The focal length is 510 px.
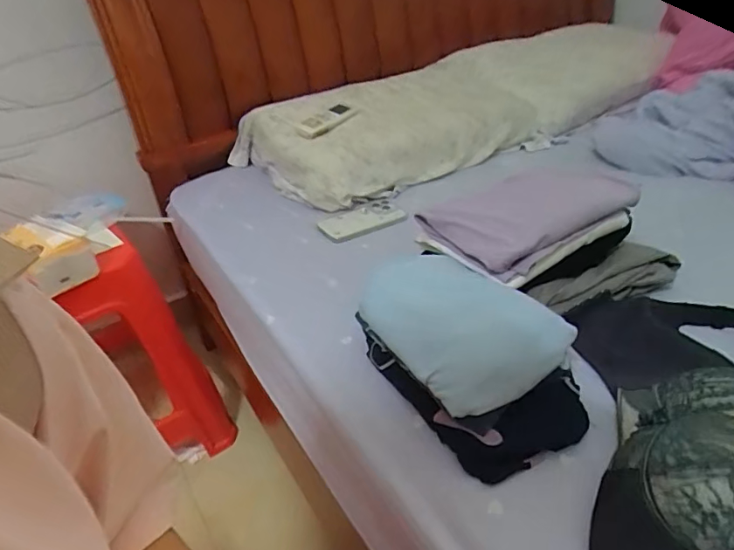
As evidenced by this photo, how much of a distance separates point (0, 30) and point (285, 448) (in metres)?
0.981

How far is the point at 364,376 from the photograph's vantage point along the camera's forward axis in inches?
23.33

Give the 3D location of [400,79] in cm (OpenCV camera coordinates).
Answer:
(7.3, -42.5, 110.1)

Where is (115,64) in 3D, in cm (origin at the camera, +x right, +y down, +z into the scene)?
(-48.0, -40.3, 96.7)

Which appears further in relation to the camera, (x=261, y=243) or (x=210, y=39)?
(x=210, y=39)

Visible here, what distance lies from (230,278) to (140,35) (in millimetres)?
535

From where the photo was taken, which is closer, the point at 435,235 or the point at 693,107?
the point at 435,235

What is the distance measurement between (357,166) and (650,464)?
25.61 inches

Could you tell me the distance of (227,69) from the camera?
1.112 m

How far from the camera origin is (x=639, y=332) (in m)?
0.563

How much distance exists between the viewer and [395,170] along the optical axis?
921 millimetres

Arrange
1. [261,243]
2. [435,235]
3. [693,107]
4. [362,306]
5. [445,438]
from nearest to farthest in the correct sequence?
[445,438]
[362,306]
[435,235]
[261,243]
[693,107]

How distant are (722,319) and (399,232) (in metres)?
0.448

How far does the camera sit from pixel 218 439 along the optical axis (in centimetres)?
108.1

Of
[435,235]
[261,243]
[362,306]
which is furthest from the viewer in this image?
[261,243]

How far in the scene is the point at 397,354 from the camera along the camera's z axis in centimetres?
51.3

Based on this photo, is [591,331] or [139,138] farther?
[139,138]

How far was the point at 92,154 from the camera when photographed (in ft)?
3.525

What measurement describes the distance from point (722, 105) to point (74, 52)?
1228mm

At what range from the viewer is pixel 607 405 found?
53.3 centimetres

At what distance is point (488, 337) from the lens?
466 millimetres

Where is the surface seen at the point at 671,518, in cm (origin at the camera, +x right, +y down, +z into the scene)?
(22.7, 18.1, 37.8)

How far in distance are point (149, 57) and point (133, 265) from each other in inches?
16.52
